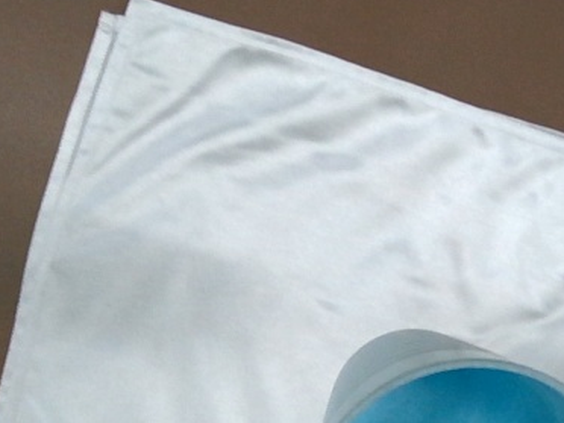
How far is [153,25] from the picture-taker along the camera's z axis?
401 millimetres

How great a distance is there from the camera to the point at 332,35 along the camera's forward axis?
39.4 centimetres

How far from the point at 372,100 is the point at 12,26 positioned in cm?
23.7

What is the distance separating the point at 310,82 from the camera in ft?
1.286

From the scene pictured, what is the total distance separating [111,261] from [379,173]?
7.32 inches

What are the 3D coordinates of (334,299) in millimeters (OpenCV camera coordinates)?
(35, 59, 388)

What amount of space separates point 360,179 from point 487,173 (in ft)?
0.279

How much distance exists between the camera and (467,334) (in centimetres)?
38.0

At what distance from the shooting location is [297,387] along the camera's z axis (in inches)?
15.27

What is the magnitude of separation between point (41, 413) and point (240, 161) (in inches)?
8.42

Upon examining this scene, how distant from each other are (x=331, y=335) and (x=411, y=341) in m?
0.187

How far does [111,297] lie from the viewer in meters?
0.400

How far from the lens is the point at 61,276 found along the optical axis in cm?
40.3

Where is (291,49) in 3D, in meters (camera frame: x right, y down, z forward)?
(0.007, -0.105, 0.394)

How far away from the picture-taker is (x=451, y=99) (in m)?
0.385

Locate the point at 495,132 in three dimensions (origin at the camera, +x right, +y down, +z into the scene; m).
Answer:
(0.141, -0.053, 0.382)

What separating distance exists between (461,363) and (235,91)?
0.959ft

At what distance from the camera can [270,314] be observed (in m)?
0.391
